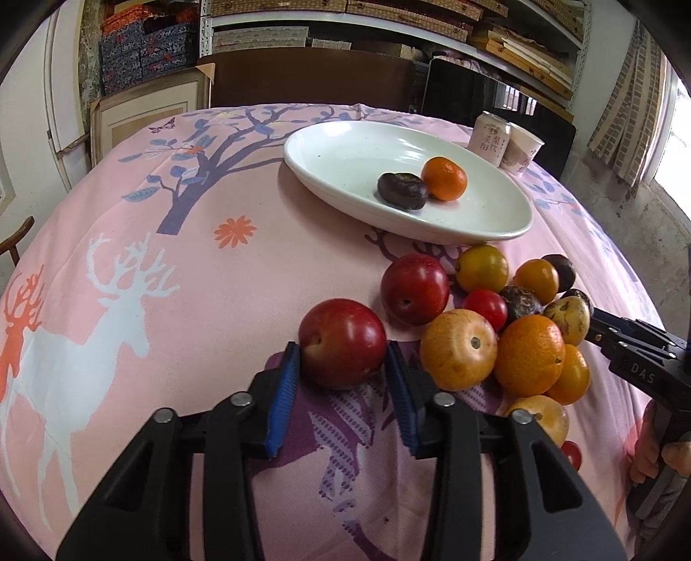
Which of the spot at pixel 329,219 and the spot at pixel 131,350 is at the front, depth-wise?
the spot at pixel 131,350
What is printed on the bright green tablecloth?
The tablecloth is pink, with deer and trees.
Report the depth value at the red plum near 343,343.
10.5 cm
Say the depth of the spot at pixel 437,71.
196.5 cm
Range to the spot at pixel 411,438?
6.8 cm
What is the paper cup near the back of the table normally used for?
It is normally used for holding a drink.
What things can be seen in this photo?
A table with a patterned cloth, a pile of round fruits, an oval dish, a can, a paper cup, grippers, part of a hand, and shelves behind.
